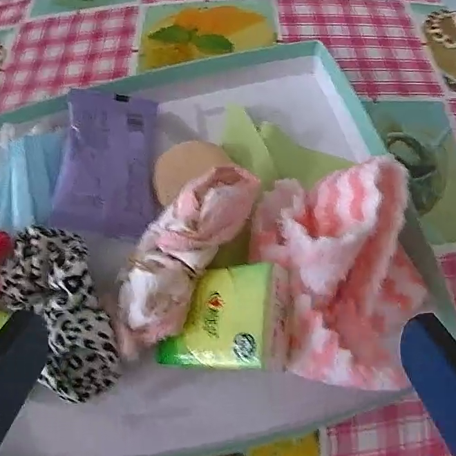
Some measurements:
- How wide is the purple packet at x=103, y=190 where the fingers would close on it? [millimetres]
- Roughly 54 millimeters
